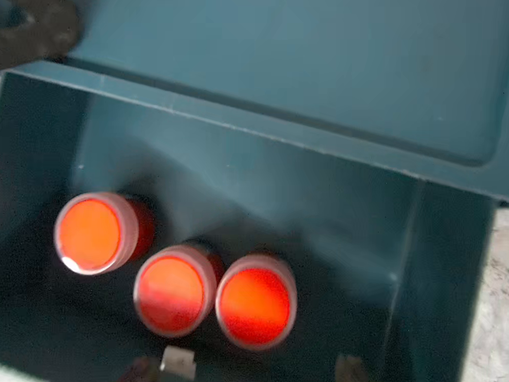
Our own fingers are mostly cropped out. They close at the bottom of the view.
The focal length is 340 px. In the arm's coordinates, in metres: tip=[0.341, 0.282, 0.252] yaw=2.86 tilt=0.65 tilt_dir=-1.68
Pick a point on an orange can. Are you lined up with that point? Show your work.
Orange can: at (103, 225)
Where the gripper would land if lowered straight down: (262, 336)
Offset right in the picture ~ -0.068 m
Offset up in the picture ~ 0.041 m
Picture right, in the arm's axes = (cos(yaw), sin(yaw)) = (cos(2.86), sin(2.86)) = (-0.961, 0.278)
Picture up, in the arm's axes = (-sin(yaw), cos(yaw)) = (-0.278, -0.961)
Move = offset right * picture right + offset up * picture up = -0.068 * (-0.961, 0.278) + 0.041 * (-0.278, -0.961) = (0.054, -0.058) m
New position = tip + move = (0.341, 0.282) + (0.054, -0.058) = (0.395, 0.224) m
Length of the move = sqrt(0.054**2 + (-0.058)**2) = 0.079 m
Lined up (within 0.02 m)? 0.079 >= 0.02, so no
